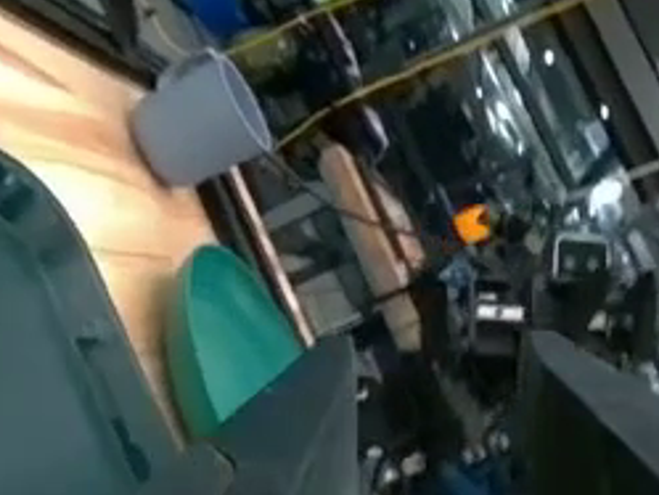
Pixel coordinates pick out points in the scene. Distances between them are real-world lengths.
How far off is the spot at x=210, y=101 from the spot at x=175, y=88? Roughly is fine.
=> 4 centimetres.
Is the spot at x=210, y=101 farther from the camera than the spot at x=329, y=356?
=> Yes.
Say the depth of the spot at x=424, y=101. Roughly is fine.
=> 477 centimetres.
